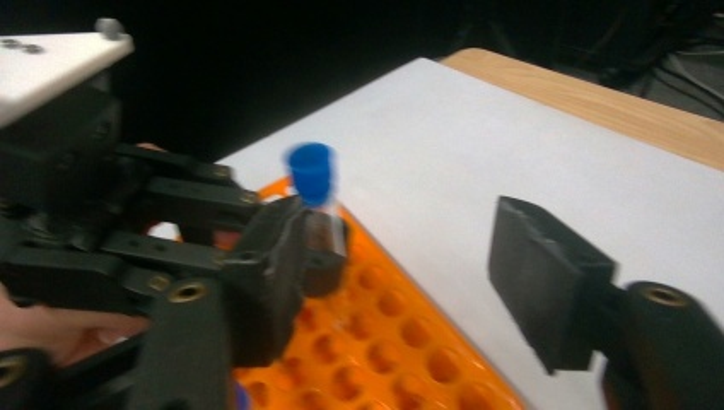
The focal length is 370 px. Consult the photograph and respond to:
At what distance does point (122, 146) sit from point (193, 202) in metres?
0.046

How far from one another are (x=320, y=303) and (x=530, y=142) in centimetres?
26.4

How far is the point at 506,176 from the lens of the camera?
1.108 feet

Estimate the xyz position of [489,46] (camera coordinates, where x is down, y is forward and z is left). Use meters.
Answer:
(-0.609, 1.429, -0.494)

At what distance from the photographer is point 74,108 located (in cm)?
14.6

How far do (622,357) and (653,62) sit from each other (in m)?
1.834

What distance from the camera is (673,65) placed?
4.771 feet

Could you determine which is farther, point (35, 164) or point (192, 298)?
point (35, 164)

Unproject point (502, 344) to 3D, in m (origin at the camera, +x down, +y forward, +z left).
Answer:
(0.089, 0.235, -0.090)

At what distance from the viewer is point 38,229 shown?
0.133m

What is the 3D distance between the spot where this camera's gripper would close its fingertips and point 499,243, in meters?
0.032

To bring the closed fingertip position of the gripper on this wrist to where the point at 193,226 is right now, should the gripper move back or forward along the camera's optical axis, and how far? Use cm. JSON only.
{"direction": "forward", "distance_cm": 6.2}

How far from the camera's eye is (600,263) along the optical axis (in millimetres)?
67

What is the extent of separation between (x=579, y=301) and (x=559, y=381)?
18.4 cm

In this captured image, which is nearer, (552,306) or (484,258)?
(552,306)

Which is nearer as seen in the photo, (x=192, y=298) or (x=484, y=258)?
(x=192, y=298)

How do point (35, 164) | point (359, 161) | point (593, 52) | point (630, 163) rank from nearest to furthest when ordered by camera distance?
point (35, 164), point (630, 163), point (359, 161), point (593, 52)

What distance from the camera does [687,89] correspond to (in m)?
1.343

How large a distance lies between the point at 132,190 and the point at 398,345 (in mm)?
149

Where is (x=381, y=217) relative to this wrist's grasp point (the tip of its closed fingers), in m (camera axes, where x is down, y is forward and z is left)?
(0.005, 0.219, -0.009)

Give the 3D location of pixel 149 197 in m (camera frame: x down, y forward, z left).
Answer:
(-0.003, 0.164, 0.094)

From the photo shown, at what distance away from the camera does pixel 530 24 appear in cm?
132.6

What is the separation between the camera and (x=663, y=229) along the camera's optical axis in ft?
0.882

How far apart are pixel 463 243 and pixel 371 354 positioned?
133 millimetres

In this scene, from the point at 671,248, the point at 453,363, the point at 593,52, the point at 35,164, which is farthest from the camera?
the point at 593,52

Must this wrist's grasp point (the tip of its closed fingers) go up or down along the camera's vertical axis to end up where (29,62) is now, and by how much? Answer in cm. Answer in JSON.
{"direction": "up", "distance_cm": 5.6}

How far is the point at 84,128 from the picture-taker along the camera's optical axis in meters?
0.144
